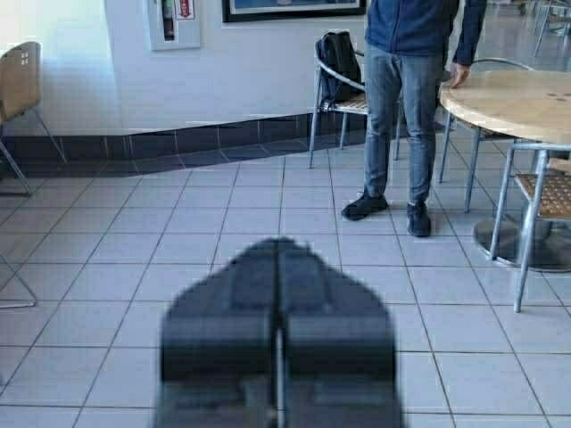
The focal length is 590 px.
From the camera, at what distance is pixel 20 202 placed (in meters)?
2.959

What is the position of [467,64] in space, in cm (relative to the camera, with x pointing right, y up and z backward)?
(70.5, 63.6, -228.8)

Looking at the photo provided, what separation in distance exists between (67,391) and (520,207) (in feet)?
6.751

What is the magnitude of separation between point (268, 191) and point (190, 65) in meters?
0.871

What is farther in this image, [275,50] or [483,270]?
[275,50]

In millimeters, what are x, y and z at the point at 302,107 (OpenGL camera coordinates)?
(104, 733, -3572)

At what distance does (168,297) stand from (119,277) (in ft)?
0.865

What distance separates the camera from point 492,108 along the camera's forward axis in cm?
212.9

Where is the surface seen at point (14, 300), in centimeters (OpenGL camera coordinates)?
(-101.7, -27.3, -223.2)

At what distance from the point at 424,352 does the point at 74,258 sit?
1.479m

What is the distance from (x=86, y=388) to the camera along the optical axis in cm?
181.0

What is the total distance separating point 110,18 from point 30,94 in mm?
571

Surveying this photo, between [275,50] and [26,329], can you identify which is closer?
[26,329]

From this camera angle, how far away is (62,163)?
3.360 meters

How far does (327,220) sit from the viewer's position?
2722 millimetres

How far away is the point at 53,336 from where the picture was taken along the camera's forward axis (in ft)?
6.681

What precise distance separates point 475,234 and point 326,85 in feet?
3.673

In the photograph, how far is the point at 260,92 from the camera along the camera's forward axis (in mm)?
3456

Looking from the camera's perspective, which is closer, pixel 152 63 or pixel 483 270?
pixel 483 270

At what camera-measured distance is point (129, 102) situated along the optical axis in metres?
3.263

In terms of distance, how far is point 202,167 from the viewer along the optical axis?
3.307 meters
